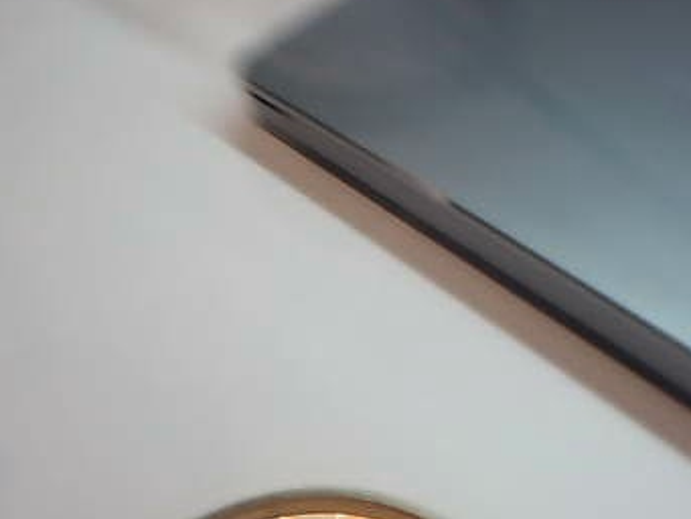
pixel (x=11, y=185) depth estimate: 12 inches
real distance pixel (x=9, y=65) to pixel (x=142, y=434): 7 inches
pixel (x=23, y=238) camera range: 11 inches
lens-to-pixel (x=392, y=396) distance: 9 inches
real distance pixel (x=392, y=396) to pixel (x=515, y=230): 2 inches
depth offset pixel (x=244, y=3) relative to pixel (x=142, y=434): 5 inches
